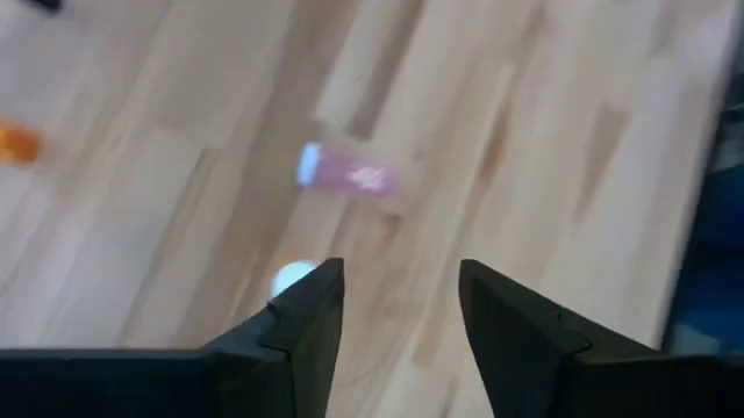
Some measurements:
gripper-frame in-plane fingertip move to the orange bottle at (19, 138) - left: 8.1 in; up: 0.9 in
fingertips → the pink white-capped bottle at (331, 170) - 6.4 in
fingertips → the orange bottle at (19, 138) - 9.2 in
